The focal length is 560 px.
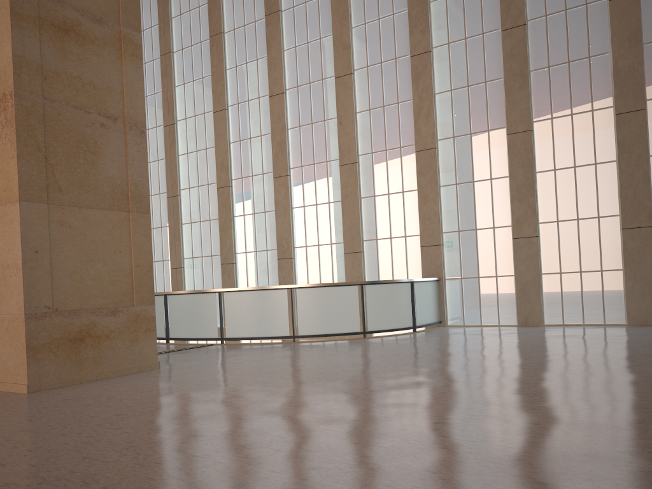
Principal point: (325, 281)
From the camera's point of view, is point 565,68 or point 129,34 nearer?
point 129,34

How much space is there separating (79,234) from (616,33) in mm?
16351

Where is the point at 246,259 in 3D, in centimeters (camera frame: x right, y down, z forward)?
(-358, -99, 2526)

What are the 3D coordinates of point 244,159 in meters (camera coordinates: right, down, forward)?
(-3.66, -5.46, 25.24)

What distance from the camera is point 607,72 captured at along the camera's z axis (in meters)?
17.4

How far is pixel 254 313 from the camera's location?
17487 millimetres

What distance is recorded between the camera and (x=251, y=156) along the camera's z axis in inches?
983

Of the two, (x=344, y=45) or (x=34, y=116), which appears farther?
(x=344, y=45)

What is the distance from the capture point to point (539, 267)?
727 inches

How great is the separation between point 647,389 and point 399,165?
14.7 meters

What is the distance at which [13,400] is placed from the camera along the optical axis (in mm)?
9581

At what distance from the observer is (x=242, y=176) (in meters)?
25.3

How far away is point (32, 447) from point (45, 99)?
24.0 feet

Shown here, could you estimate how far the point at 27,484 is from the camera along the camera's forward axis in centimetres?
513

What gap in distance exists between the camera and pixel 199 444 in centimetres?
621

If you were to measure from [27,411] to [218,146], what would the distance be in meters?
19.1

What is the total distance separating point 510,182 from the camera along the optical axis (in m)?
18.9

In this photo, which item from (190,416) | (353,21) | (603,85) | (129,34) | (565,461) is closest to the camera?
(565,461)

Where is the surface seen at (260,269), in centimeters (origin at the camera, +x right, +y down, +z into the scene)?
(-291, -52, 2489)

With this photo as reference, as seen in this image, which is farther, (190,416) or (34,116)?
(34,116)

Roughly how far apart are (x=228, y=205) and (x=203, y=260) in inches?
119

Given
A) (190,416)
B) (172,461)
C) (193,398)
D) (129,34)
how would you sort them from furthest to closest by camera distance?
(129,34), (193,398), (190,416), (172,461)

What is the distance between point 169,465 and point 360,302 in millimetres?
16850
